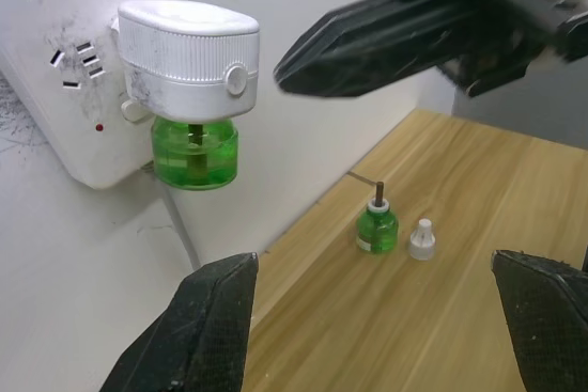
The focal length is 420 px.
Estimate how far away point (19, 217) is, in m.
0.219
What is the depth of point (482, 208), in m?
0.484
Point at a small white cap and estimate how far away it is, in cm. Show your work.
Position in the image: (422, 240)
Endpoints: (422, 219), (422, 260)
Apparent size = 260 - 219 = 41 px
Physical size ≈ 4.1 cm
Depth = focal length · physical size / apparent size = 420 · 4.1 / 41 = 42.0 cm
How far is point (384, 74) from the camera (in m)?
0.152
